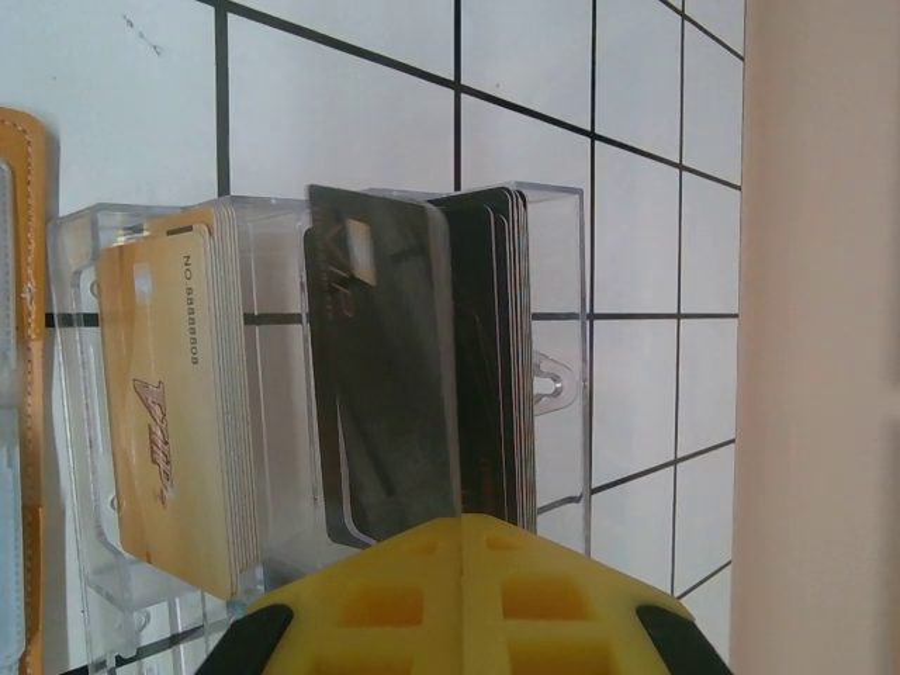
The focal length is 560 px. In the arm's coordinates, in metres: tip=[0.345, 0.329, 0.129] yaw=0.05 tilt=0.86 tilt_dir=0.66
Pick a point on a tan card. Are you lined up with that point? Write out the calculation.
Tan card: pixel (162, 421)
Spot straight below the gripper: (215, 452)
Gap right in the image ~ -0.024 m
Gap up in the image ~ 0.016 m
Image right, in the arm's axes = (cos(yaw), sin(yaw)) = (cos(0.05), sin(0.05)) = (0.999, 0.050)
Image up, in the arm's axes = (-sin(yaw), cos(yaw)) = (-0.050, 0.999)
Move = gap right * image right + gap up * image up = -0.024 * (0.999, 0.050) + 0.016 * (-0.050, 0.999) = (-0.025, 0.015) m
Goal = tip + move = (0.345, 0.329) + (-0.025, 0.015) = (0.320, 0.344) m
Length of the move = sqrt((-0.025)**2 + 0.015**2) = 0.029 m
Lined up (within 0.02 m)? 0.029 >= 0.02, so no
